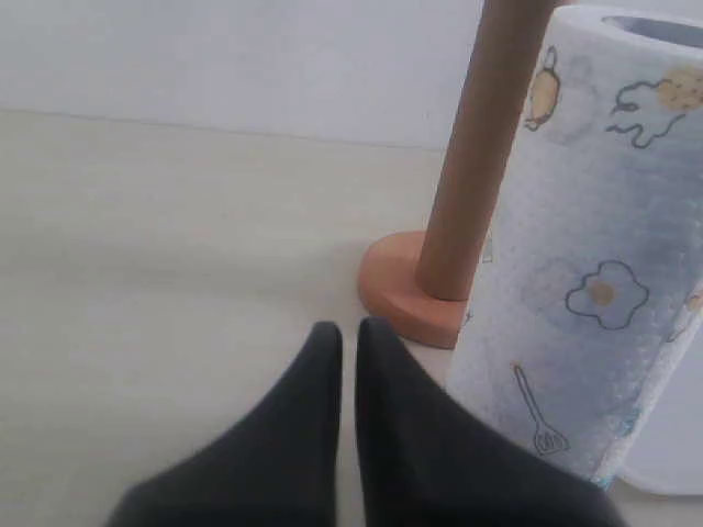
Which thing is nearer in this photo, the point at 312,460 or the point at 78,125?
the point at 312,460

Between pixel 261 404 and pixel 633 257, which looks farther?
pixel 633 257

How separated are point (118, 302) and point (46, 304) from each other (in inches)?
1.80

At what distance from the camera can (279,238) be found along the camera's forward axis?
482mm

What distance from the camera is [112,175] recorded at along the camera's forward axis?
21.47 inches

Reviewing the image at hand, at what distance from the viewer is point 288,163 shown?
61.6 centimetres

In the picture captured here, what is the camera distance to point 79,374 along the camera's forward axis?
0.33 metres

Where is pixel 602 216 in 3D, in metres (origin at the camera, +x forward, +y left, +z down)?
(0.164, -0.076, -0.007)

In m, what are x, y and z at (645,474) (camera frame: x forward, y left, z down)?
(0.318, -0.172, 0.137)

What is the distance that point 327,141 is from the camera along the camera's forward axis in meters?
0.68

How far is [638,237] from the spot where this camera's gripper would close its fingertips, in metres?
0.10

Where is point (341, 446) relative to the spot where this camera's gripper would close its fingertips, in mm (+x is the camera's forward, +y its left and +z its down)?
(195, 7, 88)

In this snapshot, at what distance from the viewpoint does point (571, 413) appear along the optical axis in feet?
0.65

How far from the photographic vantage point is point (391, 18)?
1.972 ft

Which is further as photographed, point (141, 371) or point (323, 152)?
point (323, 152)

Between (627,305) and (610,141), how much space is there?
0.05 metres

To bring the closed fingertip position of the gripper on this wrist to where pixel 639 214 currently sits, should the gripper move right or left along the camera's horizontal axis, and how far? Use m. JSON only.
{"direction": "right", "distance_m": 0.083}

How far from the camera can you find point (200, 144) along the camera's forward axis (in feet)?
2.06

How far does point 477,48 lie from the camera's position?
320 millimetres

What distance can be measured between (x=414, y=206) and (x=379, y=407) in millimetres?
487

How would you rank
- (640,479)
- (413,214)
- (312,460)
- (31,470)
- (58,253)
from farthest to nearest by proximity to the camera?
(413,214) → (58,253) → (640,479) → (31,470) → (312,460)

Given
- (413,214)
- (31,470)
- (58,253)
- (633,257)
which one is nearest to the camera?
(633,257)

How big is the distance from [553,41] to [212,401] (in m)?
0.27

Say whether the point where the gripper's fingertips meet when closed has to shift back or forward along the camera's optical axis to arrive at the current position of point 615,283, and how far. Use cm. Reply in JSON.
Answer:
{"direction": "forward", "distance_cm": 5.1}

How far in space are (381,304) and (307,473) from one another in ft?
1.12

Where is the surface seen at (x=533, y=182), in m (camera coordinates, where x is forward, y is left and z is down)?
(0.179, -0.061, -0.019)

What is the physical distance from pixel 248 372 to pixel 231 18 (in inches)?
16.25
